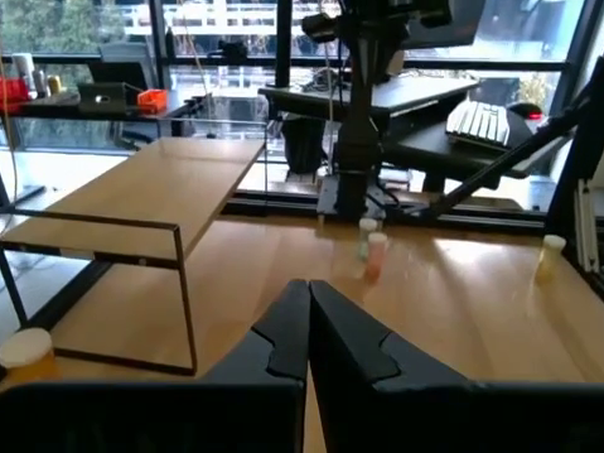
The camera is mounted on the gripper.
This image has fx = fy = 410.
point (197, 95) range from camera ... 2612 millimetres
point (559, 140) range from camera ... 712 millimetres
point (130, 141) range from camera ... 3573 millimetres
point (375, 196) range from camera ... 808 millimetres
point (556, 85) range from camera ... 3280 millimetres
point (64, 369) range from camera ... 433 millimetres
measured depth of point (300, 287) ... 99 millimetres
